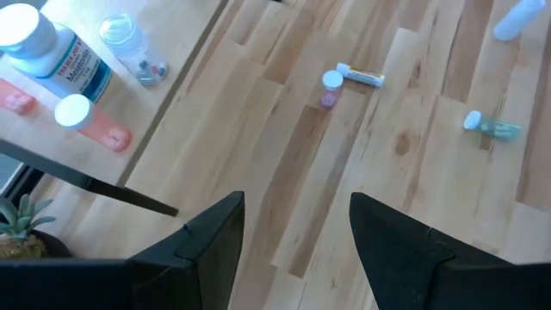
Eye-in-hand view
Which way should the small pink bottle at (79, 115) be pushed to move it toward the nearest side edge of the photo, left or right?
left
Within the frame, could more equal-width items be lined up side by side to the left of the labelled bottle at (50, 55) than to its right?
no
